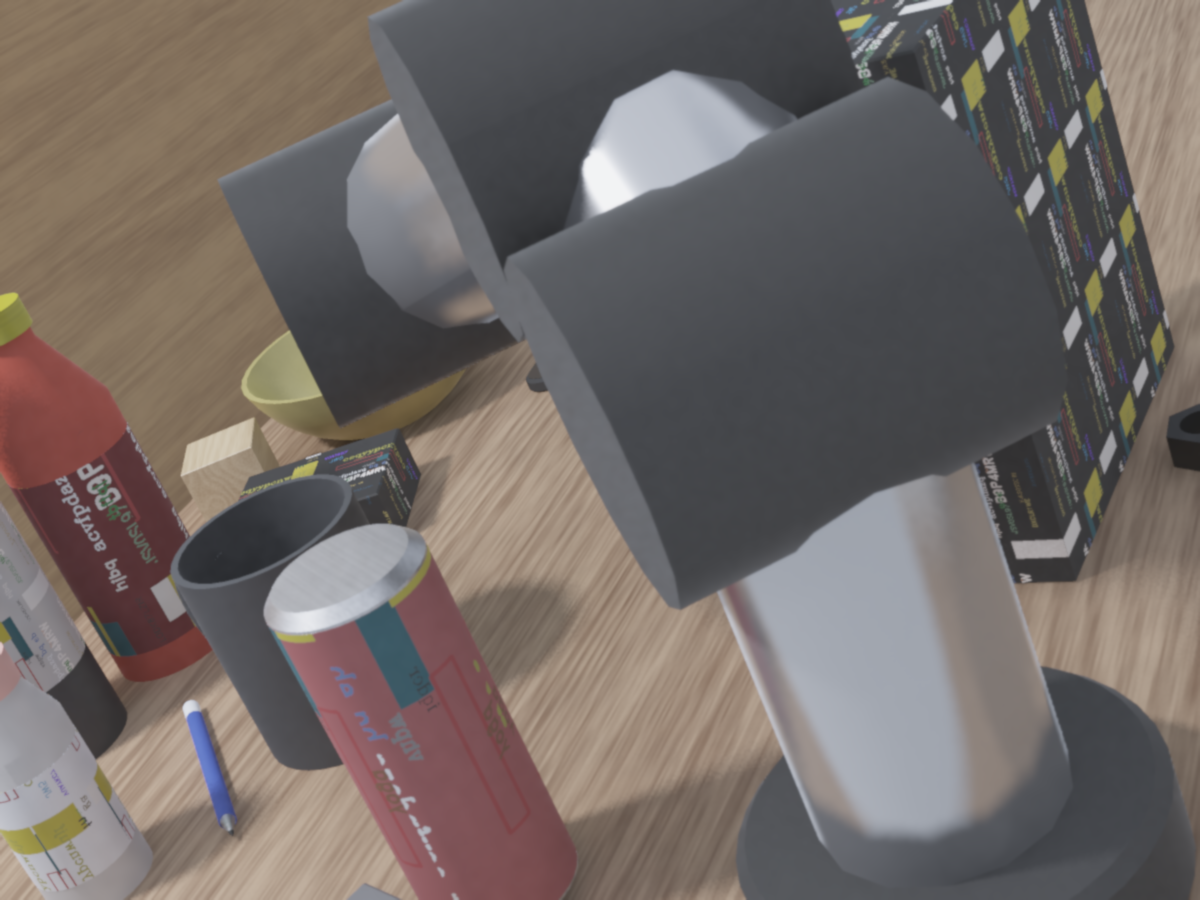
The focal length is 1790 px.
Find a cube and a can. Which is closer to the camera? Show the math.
Cube: at (225, 465), depth ≈ 92.5 cm
Can: at (419, 719), depth ≈ 53.4 cm
Depths: 53.4 < 92.5
Closer: can
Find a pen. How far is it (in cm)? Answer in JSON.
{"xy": [210, 767], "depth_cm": 72.4}
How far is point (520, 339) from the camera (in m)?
0.487
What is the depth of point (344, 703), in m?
0.531
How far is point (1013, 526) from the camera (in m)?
0.626
